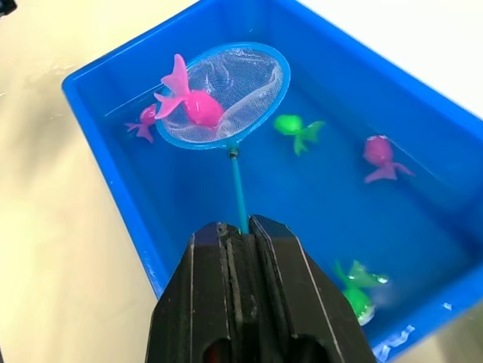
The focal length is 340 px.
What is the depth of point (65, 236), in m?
0.291
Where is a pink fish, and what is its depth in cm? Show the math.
Position in the image: (379, 152)
Edges: (383, 135), (389, 178)
Size in pixels = √((389 − 383)² + (178 − 135)²) = 43 px
Physical size ≈ 3.0 cm
Depth = focal length × physical size ÷ size in pixels = 340 × 3.0 ÷ 43 = 23.7 cm
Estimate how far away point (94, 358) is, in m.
0.235
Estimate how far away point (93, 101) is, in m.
0.306
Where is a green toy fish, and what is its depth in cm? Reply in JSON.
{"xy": [359, 279], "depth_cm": 19.7}
